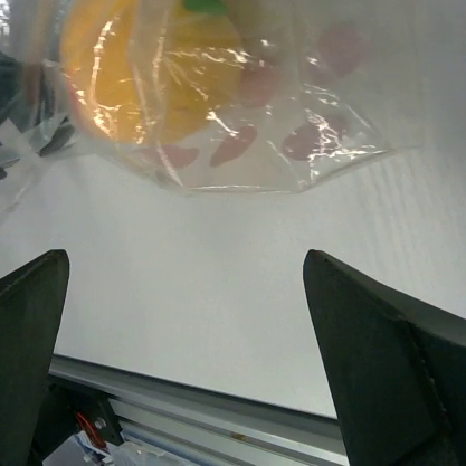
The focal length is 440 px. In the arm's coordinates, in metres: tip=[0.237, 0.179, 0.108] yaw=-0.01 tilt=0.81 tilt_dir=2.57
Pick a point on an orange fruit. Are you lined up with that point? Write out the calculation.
Orange fruit: pixel (94, 46)
Where the gripper would land if lowered straight down: (319, 172)
Offset right in the picture ≈ -0.075 m
Offset up in the picture ≈ 0.060 m
Picture right, in the arm's axes = (cos(yaw), sin(yaw)) = (cos(-0.01), sin(-0.01)) = (1.000, -0.010)
Picture up, in the arm's axes = (-sin(yaw), cos(yaw)) = (0.010, 1.000)
Move = offset right * picture right + offset up * picture up = -0.075 * (1.000, -0.010) + 0.060 * (0.010, 1.000) = (-0.074, 0.061) m
Target = tip + move = (0.237, 0.179) + (-0.074, 0.061) = (0.163, 0.240) m
Length of the move = sqrt((-0.074)^2 + 0.061^2) = 0.096 m
Lined up (within 0.02 m)? 0.096 >= 0.02, so no
